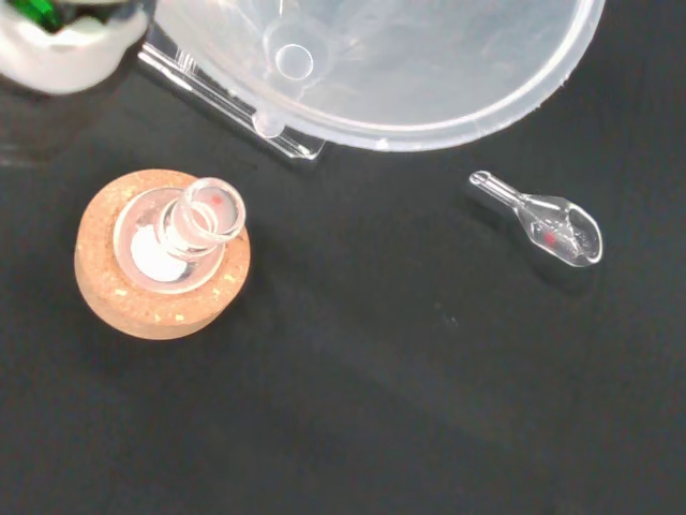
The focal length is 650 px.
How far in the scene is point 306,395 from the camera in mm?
345

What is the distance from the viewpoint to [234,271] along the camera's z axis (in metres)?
0.319

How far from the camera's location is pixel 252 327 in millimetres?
345

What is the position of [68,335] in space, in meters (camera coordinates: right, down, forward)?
(-0.129, 0.036, 0.306)

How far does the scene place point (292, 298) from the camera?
360mm

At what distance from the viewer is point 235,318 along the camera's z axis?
1.125 feet

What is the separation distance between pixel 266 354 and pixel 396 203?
0.132 meters

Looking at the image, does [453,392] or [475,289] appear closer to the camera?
[453,392]

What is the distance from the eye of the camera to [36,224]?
31.7 cm

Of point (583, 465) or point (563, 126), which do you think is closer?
point (583, 465)

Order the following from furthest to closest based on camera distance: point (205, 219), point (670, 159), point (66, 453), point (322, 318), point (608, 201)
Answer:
1. point (670, 159)
2. point (608, 201)
3. point (322, 318)
4. point (66, 453)
5. point (205, 219)

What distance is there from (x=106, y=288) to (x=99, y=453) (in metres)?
0.074

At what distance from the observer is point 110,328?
31.5 cm

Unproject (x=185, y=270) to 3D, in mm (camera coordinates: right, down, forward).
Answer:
(-74, 6, 305)

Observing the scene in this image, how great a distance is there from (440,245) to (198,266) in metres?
0.169

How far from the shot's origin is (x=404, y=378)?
0.373 meters

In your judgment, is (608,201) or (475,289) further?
(608,201)

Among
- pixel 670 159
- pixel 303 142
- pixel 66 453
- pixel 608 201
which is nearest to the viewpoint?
pixel 66 453

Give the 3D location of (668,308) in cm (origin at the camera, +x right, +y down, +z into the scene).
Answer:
(23.6, 3.7, 48.5)

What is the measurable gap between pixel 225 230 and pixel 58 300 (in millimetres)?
101

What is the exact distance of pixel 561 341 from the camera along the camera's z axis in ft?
1.415

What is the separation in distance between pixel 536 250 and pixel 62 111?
30.5 centimetres

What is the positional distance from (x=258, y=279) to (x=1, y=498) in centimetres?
15.4
